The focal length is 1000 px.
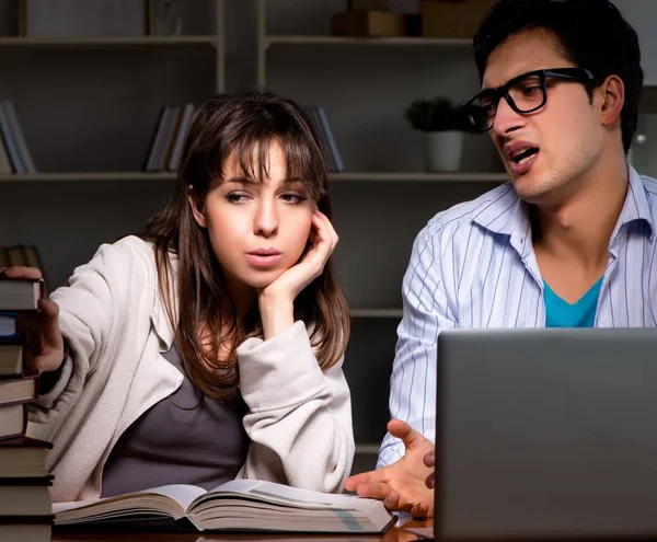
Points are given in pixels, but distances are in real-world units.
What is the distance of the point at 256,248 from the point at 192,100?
2.40 meters

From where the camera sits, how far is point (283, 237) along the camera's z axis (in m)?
1.55

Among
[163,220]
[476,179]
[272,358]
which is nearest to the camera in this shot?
[272,358]

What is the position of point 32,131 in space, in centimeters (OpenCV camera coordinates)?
(-114, -53, 383)

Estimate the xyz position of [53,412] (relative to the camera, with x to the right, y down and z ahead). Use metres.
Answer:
(-0.36, 0.18, 1.29)

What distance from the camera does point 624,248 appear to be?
1932mm

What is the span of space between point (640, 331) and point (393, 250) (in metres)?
3.17

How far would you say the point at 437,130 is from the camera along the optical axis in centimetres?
364

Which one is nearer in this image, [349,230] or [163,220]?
[163,220]

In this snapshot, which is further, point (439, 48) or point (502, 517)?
point (439, 48)

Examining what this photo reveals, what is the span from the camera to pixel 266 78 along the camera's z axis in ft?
12.8

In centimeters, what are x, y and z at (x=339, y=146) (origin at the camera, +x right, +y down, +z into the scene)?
(5, -49, 393)

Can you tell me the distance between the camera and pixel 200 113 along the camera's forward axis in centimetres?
166

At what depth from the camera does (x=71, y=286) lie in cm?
154

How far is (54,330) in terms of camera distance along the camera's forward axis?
1.16 metres

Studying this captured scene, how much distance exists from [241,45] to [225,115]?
7.66ft

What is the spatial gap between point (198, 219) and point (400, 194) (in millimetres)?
2408

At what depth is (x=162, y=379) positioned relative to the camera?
151 cm

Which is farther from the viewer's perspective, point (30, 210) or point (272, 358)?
point (30, 210)

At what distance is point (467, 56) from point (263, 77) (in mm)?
881

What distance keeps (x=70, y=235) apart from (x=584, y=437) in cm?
328

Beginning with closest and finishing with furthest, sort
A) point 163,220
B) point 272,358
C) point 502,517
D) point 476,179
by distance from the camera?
point 502,517
point 272,358
point 163,220
point 476,179

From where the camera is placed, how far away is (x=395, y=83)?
3924 mm
